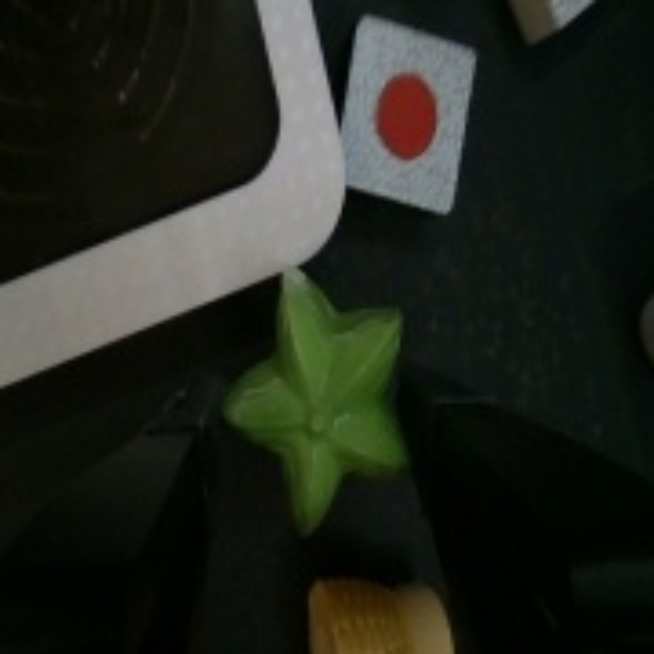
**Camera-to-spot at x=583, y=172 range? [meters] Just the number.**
0.210

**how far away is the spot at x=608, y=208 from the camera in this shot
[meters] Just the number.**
0.212

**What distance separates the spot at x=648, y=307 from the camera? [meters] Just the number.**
0.211

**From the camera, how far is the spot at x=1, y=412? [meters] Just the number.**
0.189

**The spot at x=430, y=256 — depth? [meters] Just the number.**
0.205

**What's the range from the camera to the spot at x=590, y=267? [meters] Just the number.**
0.212

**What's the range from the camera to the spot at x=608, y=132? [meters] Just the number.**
0.211

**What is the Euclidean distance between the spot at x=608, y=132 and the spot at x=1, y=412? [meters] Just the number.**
0.227

